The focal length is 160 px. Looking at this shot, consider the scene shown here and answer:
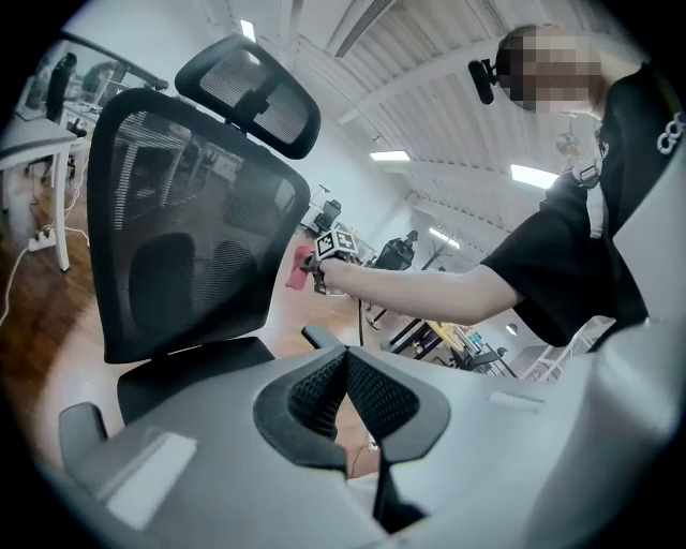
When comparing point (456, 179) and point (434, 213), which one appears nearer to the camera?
point (456, 179)

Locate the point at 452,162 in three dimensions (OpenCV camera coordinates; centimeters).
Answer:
(193.3, -196.6, 229.7)

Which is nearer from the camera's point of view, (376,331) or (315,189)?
(376,331)

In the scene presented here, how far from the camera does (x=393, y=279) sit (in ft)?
0.95

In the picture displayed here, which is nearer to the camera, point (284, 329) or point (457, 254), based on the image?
point (284, 329)

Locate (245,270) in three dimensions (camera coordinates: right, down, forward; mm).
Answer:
(-248, -1, 367)

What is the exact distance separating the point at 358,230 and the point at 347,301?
2713 mm

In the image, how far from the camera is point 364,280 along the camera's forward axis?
313 millimetres

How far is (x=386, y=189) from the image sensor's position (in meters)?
4.21

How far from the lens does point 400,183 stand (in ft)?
13.89

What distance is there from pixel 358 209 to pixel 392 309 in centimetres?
436.4

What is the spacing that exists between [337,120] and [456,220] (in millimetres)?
3844

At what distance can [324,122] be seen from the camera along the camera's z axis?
298.3 cm

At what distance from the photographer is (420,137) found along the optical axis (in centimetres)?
230.2

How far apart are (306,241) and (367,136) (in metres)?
3.02

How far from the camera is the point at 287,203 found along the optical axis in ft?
1.30

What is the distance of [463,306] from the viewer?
237mm
